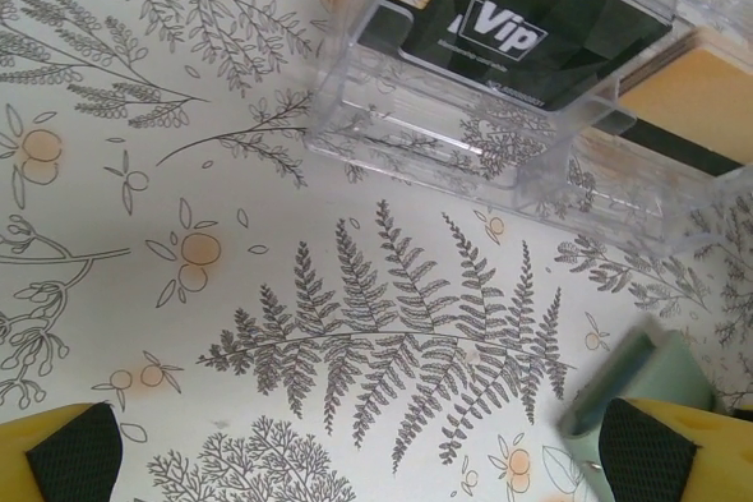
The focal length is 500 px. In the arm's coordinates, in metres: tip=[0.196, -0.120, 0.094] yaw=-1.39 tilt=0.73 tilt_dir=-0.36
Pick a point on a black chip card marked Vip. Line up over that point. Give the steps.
Black chip card marked Vip: at (511, 24)
Where the gripper would land: (255, 380)
Error right in the picture ≈ 0.069 m
Error up in the picture ≈ 0.115 m
Picture right, in the arm's axes = (cos(yaw), sin(yaw)) = (cos(-1.39), sin(-1.39)) = (0.180, -0.984)
Picture up, in the arm's axes = (-sin(yaw), cos(yaw)) = (0.984, 0.180)
Move = error right × picture right + error up × picture up = 0.069 × (0.180, -0.984) + 0.115 × (0.984, 0.180) = (0.126, -0.047) m
Goal = tip + move = (0.196, -0.120) + (0.126, -0.047) = (0.322, -0.167) m
Distance to move = √(0.126² + (-0.047)²) = 0.134 m
Lined up before moving (within 0.02 m)? 0.134 ≥ 0.02, so no
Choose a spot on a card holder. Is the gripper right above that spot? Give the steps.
Card holder: at (638, 376)
Where the gripper would land: (255, 380)
Error right in the picture ≈ 0.174 m
Error up in the picture ≈ -0.007 m
Picture right, in the arm's axes = (cos(yaw), sin(yaw)) = (cos(-1.39), sin(-1.39)) = (0.180, -0.984)
Picture up, in the arm's axes = (-sin(yaw), cos(yaw)) = (0.984, 0.180)
Move = error right × picture right + error up × picture up = 0.174 × (0.180, -0.984) + (-0.007) × (0.984, 0.180) = (0.024, -0.172) m
Goal = tip + move = (0.196, -0.120) + (0.024, -0.172) = (0.220, -0.292) m
Distance to move = √(0.024² + (-0.172)²) = 0.174 m
Lined up (within 0.02 m)? 0.174 ≥ 0.02, so no
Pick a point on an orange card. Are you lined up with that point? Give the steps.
Orange card: at (702, 101)
Where the gripper would land: (255, 380)
Error right in the picture ≈ 0.154 m
Error up in the picture ≈ 0.099 m
Picture right, in the arm's axes = (cos(yaw), sin(yaw)) = (cos(-1.39), sin(-1.39)) = (0.180, -0.984)
Picture up, in the arm's axes = (-sin(yaw), cos(yaw)) = (0.984, 0.180)
Move = error right × picture right + error up × picture up = 0.154 × (0.180, -0.984) + 0.099 × (0.984, 0.180) = (0.125, -0.134) m
Goal = tip + move = (0.196, -0.120) + (0.125, -0.134) = (0.321, -0.254) m
Distance to move = √(0.125² + (-0.134)²) = 0.183 m
Lined up (within 0.02 m)? 0.183 ≥ 0.02, so no
